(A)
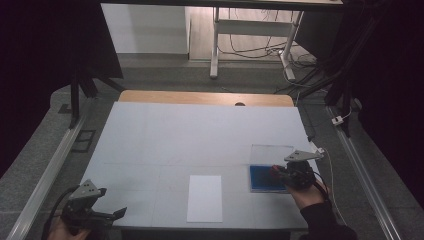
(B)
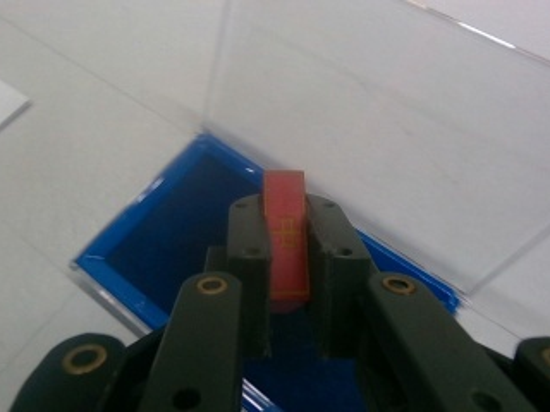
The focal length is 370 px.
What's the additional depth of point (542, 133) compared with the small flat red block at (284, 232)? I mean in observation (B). 116 mm
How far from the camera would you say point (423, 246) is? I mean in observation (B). 177 mm
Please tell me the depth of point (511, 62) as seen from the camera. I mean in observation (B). 233 mm
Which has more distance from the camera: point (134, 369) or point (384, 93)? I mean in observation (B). Point (384, 93)
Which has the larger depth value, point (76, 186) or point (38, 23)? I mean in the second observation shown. Point (38, 23)
